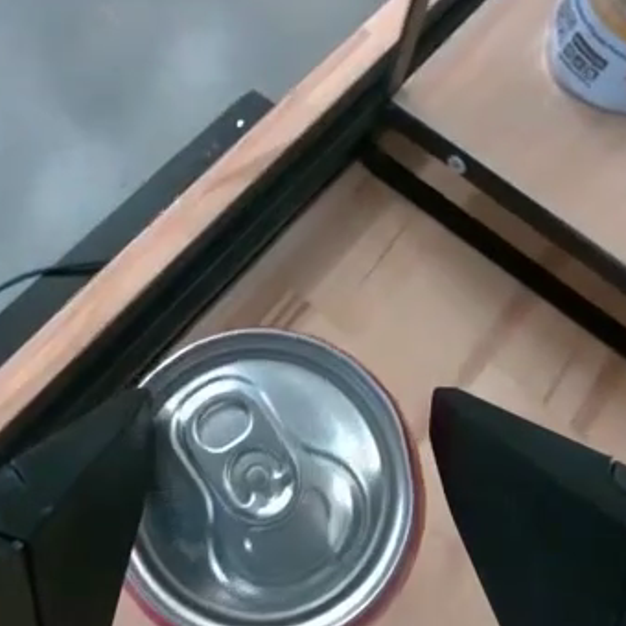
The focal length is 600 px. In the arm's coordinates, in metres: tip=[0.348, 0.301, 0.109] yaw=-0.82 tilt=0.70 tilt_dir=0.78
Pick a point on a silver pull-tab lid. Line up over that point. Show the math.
Silver pull-tab lid: at (273, 474)
Going straight down, the gripper lands at: (296, 418)
Error right in the image ~ -0.005 m
Error up in the image ~ -0.011 m
Image right, in the arm's axes = (cos(yaw), sin(yaw)) = (cos(-0.82), sin(-0.82)) = (0.682, -0.731)
Image up, in the arm's axes = (-sin(yaw), cos(yaw)) = (0.731, 0.682)
Move = error right * image right + error up * image up = -0.005 * (0.682, -0.731) + (-0.011) * (0.731, 0.682) = (-0.011, -0.004) m
New position = tip + move = (0.348, 0.301) + (-0.011, -0.004) = (0.337, 0.297) m
Distance to move = sqrt((-0.011)**2 + (-0.004)**2) = 0.012 m
Lined up already (within 0.02 m)? 0.012 < 0.02, so yes
